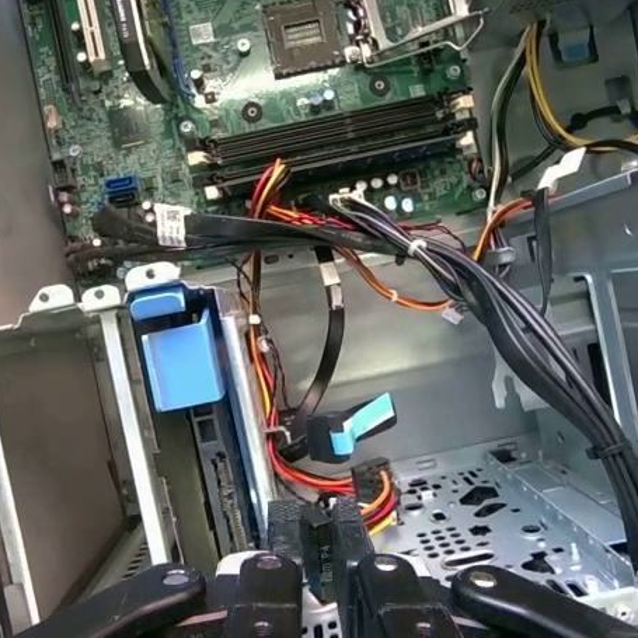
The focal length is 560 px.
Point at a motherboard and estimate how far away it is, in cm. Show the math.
Pixel: (187, 76)
Edge pixels: (41, 103), (465, 79)
Span in pixels = sqrt((465 - 41)^2 + (103 - 79)^2) = 425 px
Physical span: about 24.5 cm
Distance from the camera = focal length * physical span / span in pixels = 560 * 24.5 / 425 = 32.3 cm
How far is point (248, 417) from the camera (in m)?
0.192
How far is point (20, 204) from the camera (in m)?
0.269
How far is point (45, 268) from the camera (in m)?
0.282
